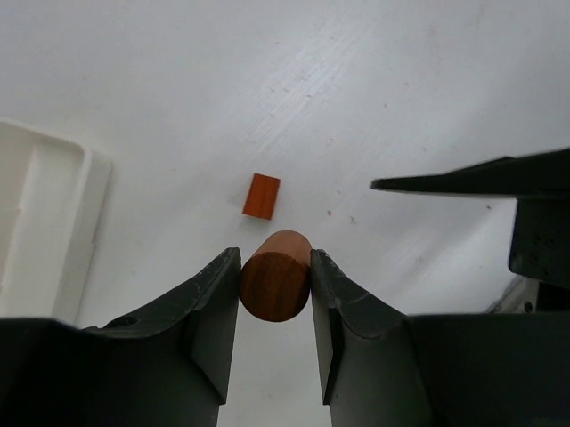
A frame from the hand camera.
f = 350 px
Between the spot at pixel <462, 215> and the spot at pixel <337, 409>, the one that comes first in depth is the spot at pixel <337, 409>.
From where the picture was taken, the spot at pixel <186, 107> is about 366 mm away.
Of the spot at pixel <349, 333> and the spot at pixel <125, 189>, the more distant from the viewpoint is the spot at pixel <125, 189>.
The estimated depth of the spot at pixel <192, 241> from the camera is 378 mm.
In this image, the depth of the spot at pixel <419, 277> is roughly 389 mm.
